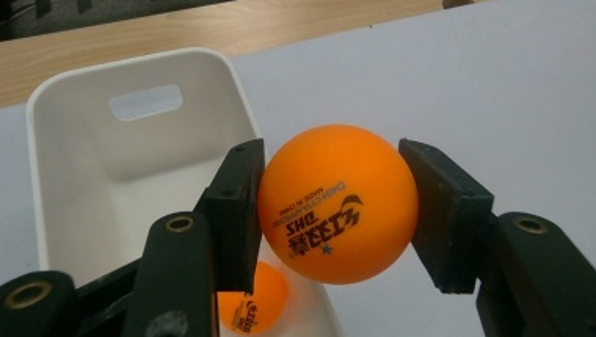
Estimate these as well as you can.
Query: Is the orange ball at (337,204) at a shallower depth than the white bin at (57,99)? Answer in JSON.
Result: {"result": true}
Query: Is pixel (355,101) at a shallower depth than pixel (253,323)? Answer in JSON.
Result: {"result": false}
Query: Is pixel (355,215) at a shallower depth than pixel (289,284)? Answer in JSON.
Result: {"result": true}
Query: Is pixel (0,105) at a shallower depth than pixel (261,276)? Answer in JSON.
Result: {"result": false}
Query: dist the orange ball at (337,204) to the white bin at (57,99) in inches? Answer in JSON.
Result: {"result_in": 6.4}
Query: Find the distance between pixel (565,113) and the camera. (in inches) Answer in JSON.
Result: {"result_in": 12.7}
